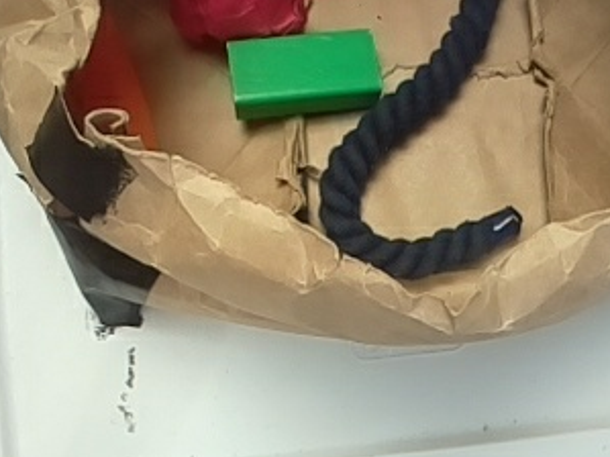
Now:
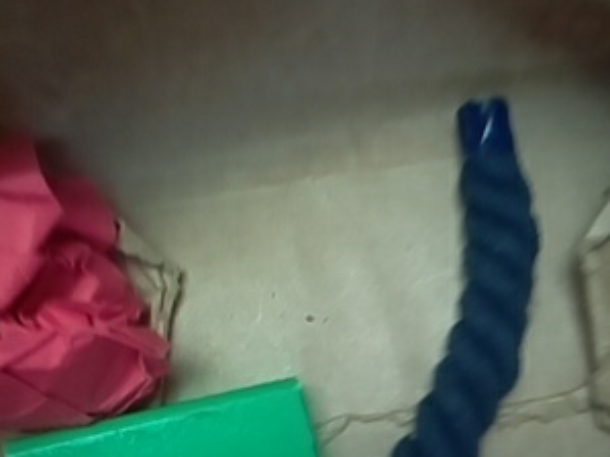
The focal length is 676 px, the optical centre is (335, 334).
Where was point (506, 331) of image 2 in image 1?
[484, 21]
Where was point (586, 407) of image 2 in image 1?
[528, 69]
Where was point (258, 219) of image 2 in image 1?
out of view
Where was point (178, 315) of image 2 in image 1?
[309, 11]
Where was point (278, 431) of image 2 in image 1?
[358, 50]
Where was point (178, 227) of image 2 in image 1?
out of view
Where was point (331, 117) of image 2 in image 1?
out of view
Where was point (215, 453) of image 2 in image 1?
[326, 56]
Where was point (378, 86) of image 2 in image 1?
out of view
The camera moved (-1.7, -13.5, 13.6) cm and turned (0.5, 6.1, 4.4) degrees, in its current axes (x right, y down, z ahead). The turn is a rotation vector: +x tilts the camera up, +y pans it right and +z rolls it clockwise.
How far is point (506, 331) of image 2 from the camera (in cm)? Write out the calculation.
Match in image 1: (484, 21)
Lens distortion: small
Without the rotation = (484, 21) rotated by (-0.5, -6.1, -4.4) degrees = (386, 25)
Shift in y = 25 - 331 = -306 px
Pixels from centre = 25 - 334 = -309 px
Depth = (focal length * move down - pixels from centre * move ahead) / shift = (676 * (-13.5) - (-309) * 13.6) / (-306) = (-9126 - (-4202.4)) / (-306) = -4923.6 / (-306) = 16.1 cm
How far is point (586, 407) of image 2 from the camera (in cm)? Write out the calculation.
Match in image 1: (528, 69)
Lens distortion: small
Without the rotation = (528, 69) rotated by (-0.5, -6.1, -4.4) degrees = (432, 71)
Shift in y = 71 - 407 = -336 px
Pixels from centre = 71 - 334 = -263 px
Depth = (focal length * move down - pixels from centre * move ahead) / shift = (676 * (-13.5) - (-263) * 13.6) / (-336) = (-9126 - (-3576.8)) / (-336) = -5549.2 / (-336) = 16.5 cm
